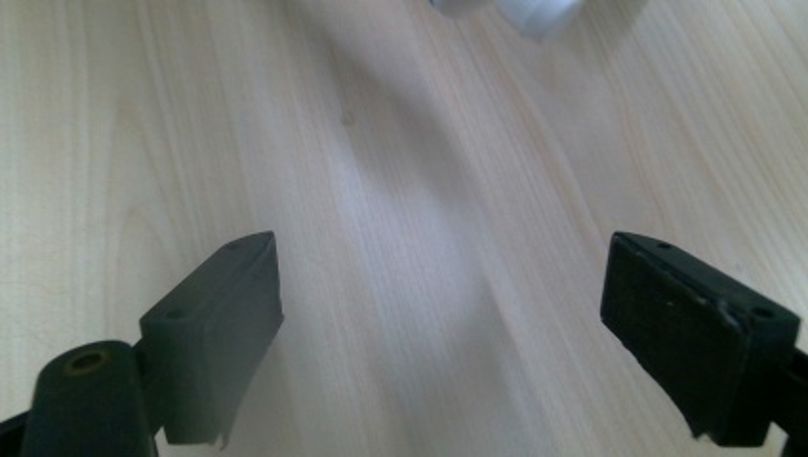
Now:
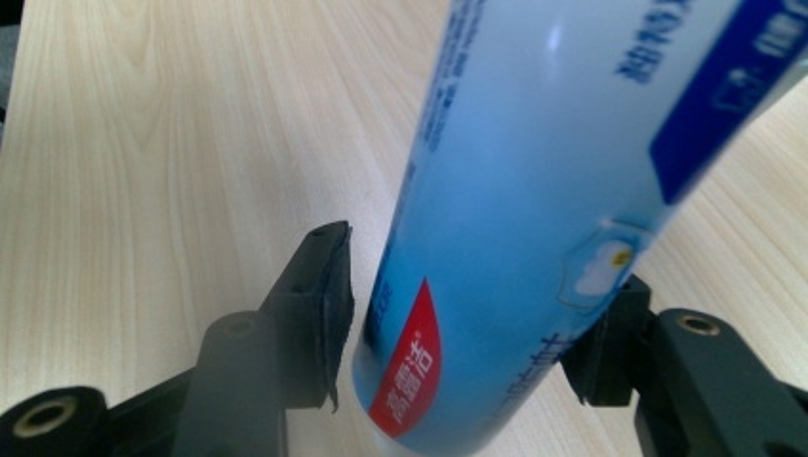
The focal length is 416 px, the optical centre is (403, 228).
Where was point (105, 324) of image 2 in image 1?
[54, 30]
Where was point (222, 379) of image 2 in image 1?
on the gripper
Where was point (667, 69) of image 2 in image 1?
out of view
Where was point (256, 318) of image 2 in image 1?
on the gripper
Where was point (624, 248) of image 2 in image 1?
moved
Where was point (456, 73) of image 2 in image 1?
moved
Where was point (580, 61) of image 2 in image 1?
out of view
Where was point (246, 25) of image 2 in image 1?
out of view
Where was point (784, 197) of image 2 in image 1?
out of view
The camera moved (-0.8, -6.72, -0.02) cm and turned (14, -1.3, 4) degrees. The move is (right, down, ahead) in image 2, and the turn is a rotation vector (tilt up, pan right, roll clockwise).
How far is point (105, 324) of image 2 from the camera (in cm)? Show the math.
In image 1: (54, 30)
Lens distortion: small
With the camera's turn undone = (54, 30) rotated by (-14, 1.3, -4) degrees = (86, 168)
Shift in y = 168 - 324 = -156 px
Pixels from centre = 168 - 228 = -60 px
Depth = (focal length * move down - pixels from centre * move ahead) / shift = (416 * (-6.72) - (-60) * (-0.02)) / (-156) = (-2795.52 - 1.2) / (-156) = -2796.72 / (-156) = 17.9 cm
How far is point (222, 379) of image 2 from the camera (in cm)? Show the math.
In image 1: it moves with the camera, so can't triangulate
Depth by eye: about 5.8 cm
